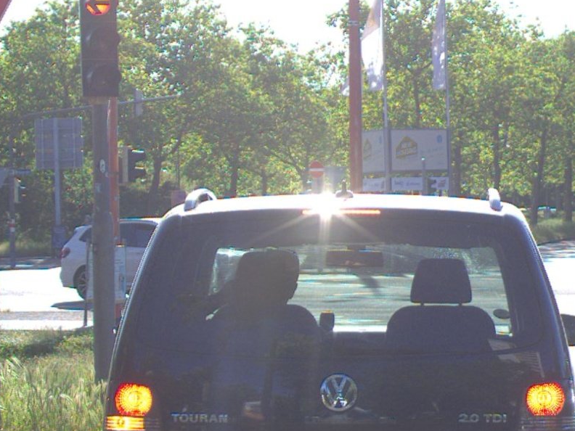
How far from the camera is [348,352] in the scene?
9.96m

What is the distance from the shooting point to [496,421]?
7.88 metres

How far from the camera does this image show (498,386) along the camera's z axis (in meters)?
7.98

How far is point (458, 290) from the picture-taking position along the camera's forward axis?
29.1ft

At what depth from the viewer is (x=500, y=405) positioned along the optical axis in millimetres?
7986

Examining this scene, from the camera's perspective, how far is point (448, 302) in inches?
317

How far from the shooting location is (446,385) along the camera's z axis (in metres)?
8.00

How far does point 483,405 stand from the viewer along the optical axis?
7989 mm

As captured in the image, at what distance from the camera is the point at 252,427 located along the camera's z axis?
8046 millimetres
